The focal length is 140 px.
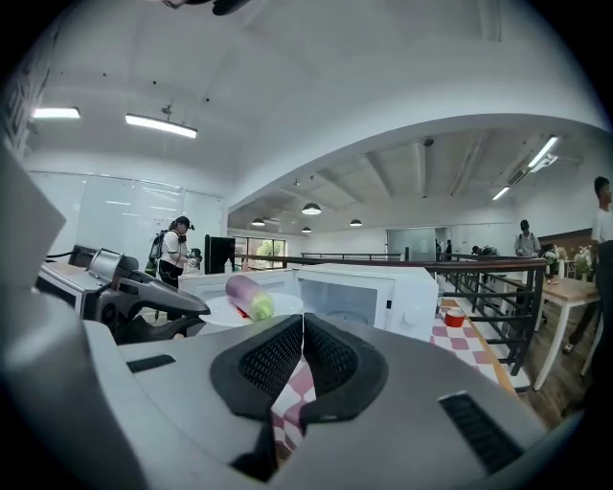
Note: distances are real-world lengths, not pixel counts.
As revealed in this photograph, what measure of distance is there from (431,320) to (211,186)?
13.004 ft

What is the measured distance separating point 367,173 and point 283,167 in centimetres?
318.7

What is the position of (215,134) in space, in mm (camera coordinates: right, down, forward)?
(-1967, -2388, 2460)

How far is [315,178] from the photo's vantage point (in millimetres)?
4211

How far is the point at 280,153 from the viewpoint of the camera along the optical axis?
6.814ft

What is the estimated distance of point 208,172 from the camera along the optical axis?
2868 mm

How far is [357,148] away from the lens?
133.7cm

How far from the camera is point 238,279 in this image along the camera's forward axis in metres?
0.205

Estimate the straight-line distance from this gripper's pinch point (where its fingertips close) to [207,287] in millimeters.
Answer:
328

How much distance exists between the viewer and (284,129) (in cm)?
205.6

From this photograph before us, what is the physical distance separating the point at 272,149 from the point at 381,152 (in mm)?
2699

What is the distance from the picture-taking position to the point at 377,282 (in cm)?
34.3

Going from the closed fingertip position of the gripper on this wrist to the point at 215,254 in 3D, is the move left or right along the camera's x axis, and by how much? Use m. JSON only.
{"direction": "left", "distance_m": 1.109}

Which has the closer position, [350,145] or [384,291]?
[384,291]

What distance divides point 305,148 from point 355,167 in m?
2.710

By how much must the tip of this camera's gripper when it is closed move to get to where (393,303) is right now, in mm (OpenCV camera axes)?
(215, 93, 191)

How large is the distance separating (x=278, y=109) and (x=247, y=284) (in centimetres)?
326.1

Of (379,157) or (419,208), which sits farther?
(419,208)

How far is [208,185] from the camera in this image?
2.893 m

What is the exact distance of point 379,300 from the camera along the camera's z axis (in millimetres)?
335

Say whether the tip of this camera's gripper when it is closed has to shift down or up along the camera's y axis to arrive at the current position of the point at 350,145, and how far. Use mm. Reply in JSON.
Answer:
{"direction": "up", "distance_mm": 1061}

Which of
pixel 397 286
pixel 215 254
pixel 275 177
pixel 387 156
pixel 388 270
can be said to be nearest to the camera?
pixel 397 286

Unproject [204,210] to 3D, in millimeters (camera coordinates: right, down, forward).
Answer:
(-2288, -736, 2875)

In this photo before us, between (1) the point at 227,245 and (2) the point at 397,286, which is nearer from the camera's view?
(2) the point at 397,286

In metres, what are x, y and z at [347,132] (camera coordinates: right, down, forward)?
(0.460, -1.201, 1.327)

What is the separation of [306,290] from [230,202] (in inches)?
136.18

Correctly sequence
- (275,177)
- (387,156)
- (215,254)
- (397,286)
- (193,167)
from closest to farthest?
(397,286) < (215,254) < (275,177) < (193,167) < (387,156)
